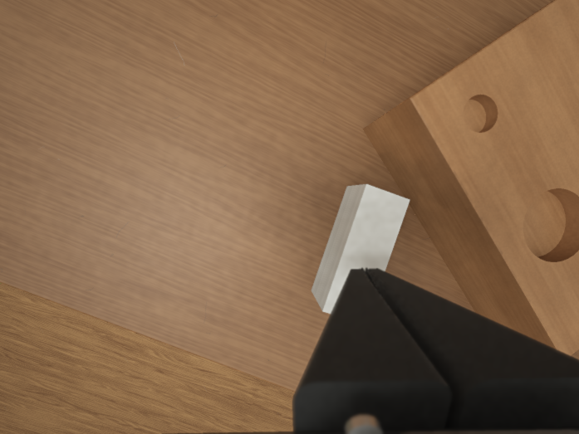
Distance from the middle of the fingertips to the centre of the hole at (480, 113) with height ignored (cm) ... 8.3 centimeters
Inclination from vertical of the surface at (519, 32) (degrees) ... 90°
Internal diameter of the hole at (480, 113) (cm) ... 1.5 centimeters
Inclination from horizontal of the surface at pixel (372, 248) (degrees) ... 0°
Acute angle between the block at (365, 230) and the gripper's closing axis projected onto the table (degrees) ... 70°
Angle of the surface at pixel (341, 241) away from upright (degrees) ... 0°
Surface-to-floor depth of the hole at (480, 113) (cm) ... 0.5 centimeters
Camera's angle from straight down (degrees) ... 8°
